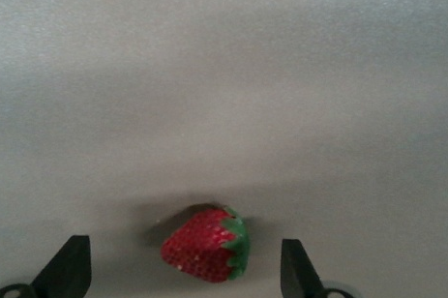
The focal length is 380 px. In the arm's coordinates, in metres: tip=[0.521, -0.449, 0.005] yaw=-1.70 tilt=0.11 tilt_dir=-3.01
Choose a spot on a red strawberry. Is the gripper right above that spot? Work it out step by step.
Red strawberry: at (209, 248)
Spot straight below the gripper: (185, 263)
Error right in the picture ≈ 0.011 m
Error up in the picture ≈ 0.016 m
Picture right, in the arm's axes = (cos(yaw), sin(yaw)) = (cos(-1.70), sin(-1.70)) = (-0.129, -0.992)
Picture up, in the arm's axes = (-sin(yaw), cos(yaw)) = (0.992, -0.129)
Move = error right · picture right + error up · picture up = 0.011 · (-0.129, -0.992) + 0.016 · (0.992, -0.129) = (0.014, -0.013) m
Goal = tip + move = (0.521, -0.449) + (0.014, -0.013) = (0.535, -0.462) m
Distance to move = √(0.014² + (-0.013)²) = 0.019 m
Lined up (within 0.02 m)? 0.019 < 0.02, so yes
